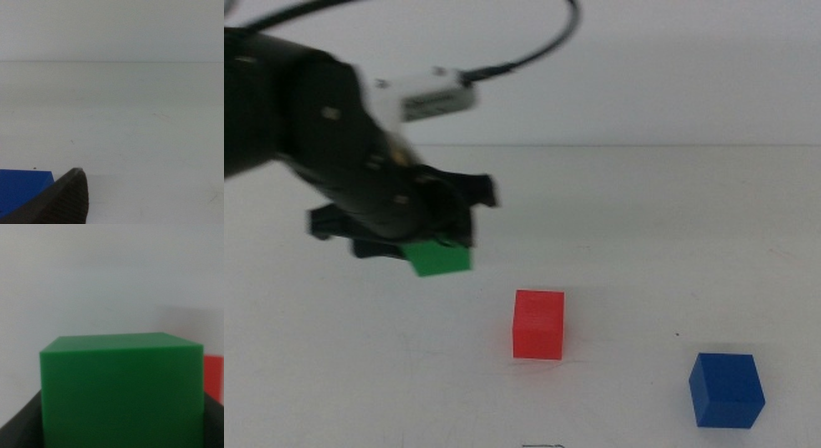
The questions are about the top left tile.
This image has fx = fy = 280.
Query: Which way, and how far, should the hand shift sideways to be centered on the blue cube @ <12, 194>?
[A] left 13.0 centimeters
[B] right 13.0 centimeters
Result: A
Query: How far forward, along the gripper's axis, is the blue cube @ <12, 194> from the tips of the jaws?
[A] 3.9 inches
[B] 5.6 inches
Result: A
